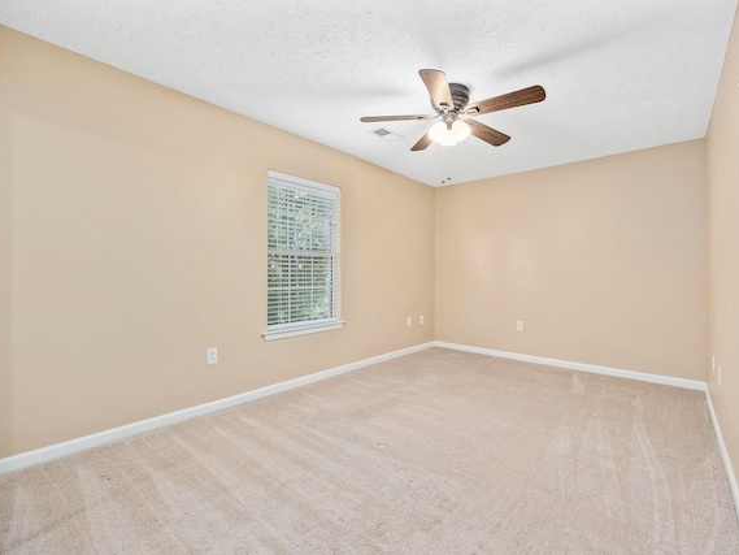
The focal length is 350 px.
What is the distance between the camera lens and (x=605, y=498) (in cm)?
172

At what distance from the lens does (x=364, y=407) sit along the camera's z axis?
297 cm

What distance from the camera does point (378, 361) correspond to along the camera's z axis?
439 cm

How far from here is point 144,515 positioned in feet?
5.50

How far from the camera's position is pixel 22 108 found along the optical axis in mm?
2113

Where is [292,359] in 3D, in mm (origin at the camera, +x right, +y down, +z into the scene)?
(-737, 798, 3483)

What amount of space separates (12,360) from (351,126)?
2.86 meters

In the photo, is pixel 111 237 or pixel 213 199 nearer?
pixel 111 237

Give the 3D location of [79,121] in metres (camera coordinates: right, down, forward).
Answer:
(-1.81, -0.98, 2.29)

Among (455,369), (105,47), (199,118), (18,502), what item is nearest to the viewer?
(18,502)

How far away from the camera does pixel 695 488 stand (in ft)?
5.84

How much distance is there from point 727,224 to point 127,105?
3933mm

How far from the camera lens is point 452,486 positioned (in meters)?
1.86

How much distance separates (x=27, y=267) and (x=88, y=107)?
106cm

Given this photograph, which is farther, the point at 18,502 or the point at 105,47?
the point at 105,47

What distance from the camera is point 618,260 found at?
3.78 m

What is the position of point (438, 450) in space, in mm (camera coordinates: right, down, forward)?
(445, 1104, 2248)

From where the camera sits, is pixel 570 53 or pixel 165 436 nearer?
pixel 570 53

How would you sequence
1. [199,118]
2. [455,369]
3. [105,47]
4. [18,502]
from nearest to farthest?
[18,502] → [105,47] → [199,118] → [455,369]

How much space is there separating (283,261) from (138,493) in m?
2.09

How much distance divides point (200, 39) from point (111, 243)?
1396mm

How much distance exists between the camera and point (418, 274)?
509 cm

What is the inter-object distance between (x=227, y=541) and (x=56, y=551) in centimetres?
66
